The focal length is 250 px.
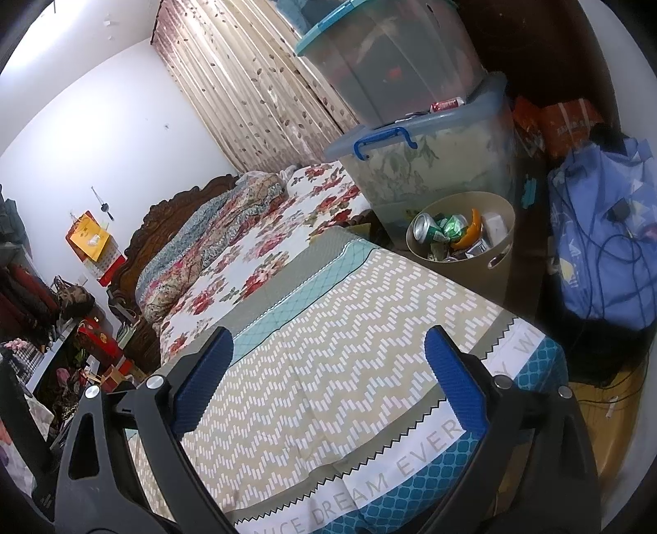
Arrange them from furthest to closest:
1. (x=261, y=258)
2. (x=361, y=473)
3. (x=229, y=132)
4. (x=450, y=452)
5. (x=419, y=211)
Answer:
(x=229, y=132)
(x=261, y=258)
(x=419, y=211)
(x=361, y=473)
(x=450, y=452)

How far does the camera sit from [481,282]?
369 mm

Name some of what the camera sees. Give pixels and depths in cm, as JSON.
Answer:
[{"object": "zigzag cover", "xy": [329, 370], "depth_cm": 31.3}, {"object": "white packet", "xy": [495, 226], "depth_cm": 36.1}, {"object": "beige bin", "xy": [499, 255], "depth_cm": 34.2}, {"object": "green can", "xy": [427, 230], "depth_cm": 43.1}]

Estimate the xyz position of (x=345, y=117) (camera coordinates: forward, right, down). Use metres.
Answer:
(1.249, 0.094, -0.822)

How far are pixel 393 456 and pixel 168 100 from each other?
3.056 meters

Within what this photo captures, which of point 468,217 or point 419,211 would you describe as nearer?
point 468,217

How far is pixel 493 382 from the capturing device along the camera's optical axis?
0.214 feet

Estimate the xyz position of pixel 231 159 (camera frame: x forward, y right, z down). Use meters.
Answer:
(2.306, -0.989, -1.071)

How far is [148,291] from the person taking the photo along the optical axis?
58.71 inches

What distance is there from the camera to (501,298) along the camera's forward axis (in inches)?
16.78

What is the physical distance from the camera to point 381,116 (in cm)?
53.6

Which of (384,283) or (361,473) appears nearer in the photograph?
(361,473)

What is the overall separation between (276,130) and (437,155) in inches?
58.67

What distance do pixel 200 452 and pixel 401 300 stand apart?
1.300ft

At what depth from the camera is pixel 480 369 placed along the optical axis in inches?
2.89

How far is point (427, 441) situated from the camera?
178mm

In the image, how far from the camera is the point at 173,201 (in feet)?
6.721

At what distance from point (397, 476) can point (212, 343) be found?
20.5 centimetres
